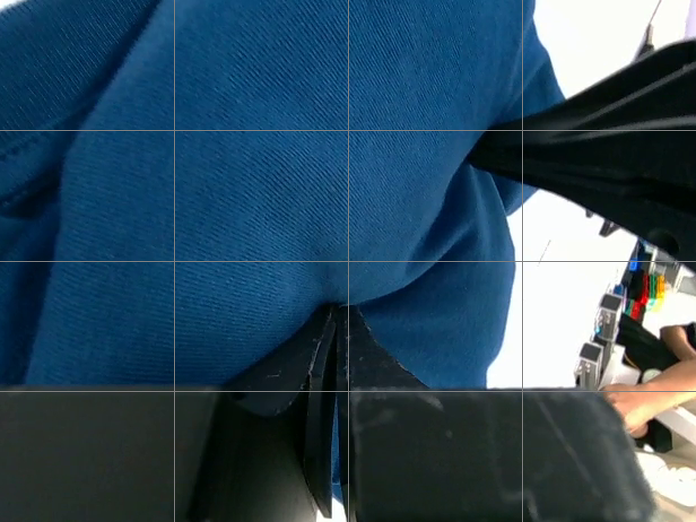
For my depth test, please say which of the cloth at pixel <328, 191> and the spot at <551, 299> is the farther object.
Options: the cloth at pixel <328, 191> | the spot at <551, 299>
the spot at <551, 299>
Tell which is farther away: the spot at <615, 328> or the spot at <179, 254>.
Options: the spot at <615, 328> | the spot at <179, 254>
the spot at <615, 328>
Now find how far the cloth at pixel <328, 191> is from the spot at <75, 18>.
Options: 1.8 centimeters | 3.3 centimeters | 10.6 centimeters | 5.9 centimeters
5.9 centimeters
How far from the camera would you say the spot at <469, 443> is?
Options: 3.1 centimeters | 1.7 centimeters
3.1 centimeters
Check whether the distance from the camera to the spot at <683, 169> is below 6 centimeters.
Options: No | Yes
No
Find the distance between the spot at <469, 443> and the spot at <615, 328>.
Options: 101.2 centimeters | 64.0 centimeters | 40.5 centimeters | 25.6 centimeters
101.2 centimeters
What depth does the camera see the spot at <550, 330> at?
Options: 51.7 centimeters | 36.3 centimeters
51.7 centimeters
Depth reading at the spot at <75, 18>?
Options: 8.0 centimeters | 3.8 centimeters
8.0 centimeters
